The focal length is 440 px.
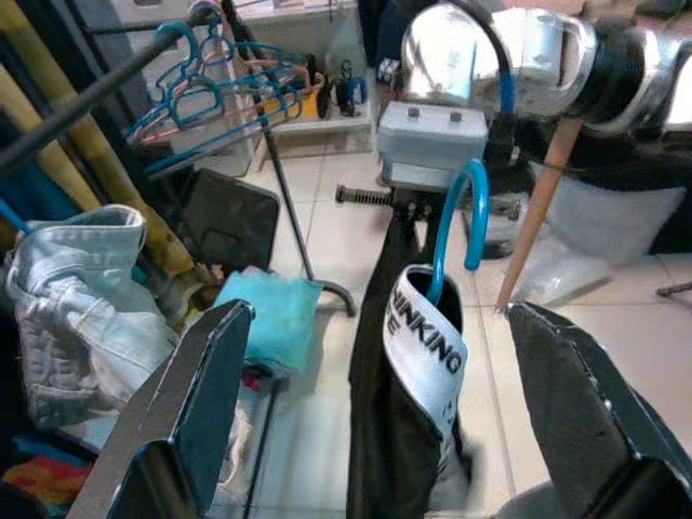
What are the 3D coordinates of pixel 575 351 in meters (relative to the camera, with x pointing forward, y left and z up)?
(0.082, -0.043, -0.018)

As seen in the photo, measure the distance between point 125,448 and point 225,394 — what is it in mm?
23

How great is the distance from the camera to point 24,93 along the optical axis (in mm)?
429

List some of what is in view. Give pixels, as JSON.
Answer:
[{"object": "hanger hook", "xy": [476, 216]}]

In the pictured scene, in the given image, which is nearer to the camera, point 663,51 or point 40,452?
point 663,51

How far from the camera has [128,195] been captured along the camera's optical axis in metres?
0.536

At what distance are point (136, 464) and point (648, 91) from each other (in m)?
0.337

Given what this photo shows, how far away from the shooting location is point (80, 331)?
1.087ft

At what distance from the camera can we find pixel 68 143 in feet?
1.557

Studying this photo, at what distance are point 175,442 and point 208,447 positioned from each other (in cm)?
1.2

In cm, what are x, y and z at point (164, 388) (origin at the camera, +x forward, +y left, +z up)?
(7.5, 3.2, -2.2)

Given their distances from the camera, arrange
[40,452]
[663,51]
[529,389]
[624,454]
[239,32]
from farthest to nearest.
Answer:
[239,32] → [40,452] → [663,51] → [529,389] → [624,454]

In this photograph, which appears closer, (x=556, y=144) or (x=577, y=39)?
(x=577, y=39)

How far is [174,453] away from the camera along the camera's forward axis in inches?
2.61

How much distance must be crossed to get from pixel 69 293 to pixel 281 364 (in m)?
0.712

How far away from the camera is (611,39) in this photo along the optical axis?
10.91 inches

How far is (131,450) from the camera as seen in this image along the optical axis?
6.5 centimetres

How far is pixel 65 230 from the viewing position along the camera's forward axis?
35.8 centimetres
